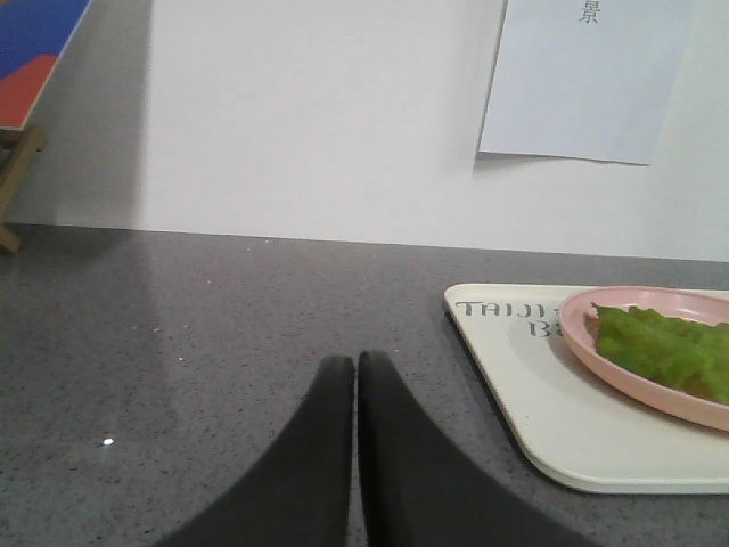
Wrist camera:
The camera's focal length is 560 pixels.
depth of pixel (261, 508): 65 millimeters.
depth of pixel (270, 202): 678 millimeters.
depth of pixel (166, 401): 340 millimeters.
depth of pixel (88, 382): 355 millimeters.
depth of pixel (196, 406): 336 millimeters.
